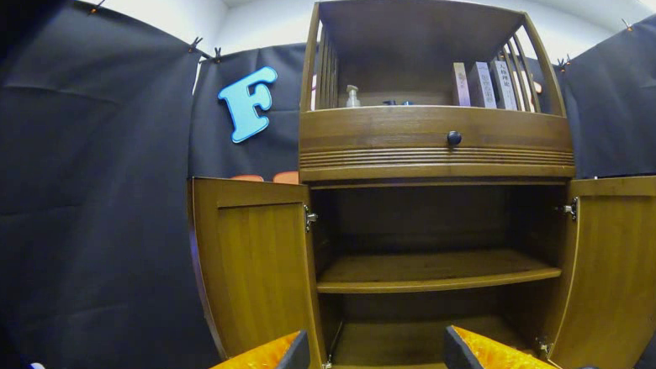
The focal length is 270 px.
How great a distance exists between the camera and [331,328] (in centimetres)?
61.4

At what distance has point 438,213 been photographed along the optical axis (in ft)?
2.531

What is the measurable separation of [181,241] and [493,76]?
4.045 ft

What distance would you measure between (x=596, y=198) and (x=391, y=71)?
30.51 inches

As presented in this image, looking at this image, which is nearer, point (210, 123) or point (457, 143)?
point (457, 143)

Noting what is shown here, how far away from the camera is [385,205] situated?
0.806 meters

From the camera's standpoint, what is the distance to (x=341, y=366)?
0.526 metres

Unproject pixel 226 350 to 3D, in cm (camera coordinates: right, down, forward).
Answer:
(-12.5, 19.9, 23.0)

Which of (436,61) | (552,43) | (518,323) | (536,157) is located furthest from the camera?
(552,43)

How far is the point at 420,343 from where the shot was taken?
60.2cm

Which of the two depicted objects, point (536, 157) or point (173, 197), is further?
point (173, 197)

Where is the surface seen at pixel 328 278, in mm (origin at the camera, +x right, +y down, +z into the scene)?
(-4, 221, 529)

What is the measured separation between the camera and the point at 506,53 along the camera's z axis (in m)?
0.621

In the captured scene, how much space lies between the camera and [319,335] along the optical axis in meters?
0.478

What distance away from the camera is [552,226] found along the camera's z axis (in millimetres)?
442

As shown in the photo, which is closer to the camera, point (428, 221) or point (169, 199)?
point (428, 221)

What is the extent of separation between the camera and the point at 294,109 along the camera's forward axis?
1.036 m

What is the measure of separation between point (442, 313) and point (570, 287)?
49.8 cm

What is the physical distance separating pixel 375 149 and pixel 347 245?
0.446 metres

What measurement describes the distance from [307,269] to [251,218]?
195 mm

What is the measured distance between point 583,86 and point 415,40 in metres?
0.928

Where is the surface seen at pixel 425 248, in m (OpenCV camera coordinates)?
(0.295, 0.221, 0.762)

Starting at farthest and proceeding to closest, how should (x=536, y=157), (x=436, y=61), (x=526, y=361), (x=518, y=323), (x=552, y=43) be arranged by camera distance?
1. (x=552, y=43)
2. (x=436, y=61)
3. (x=518, y=323)
4. (x=536, y=157)
5. (x=526, y=361)
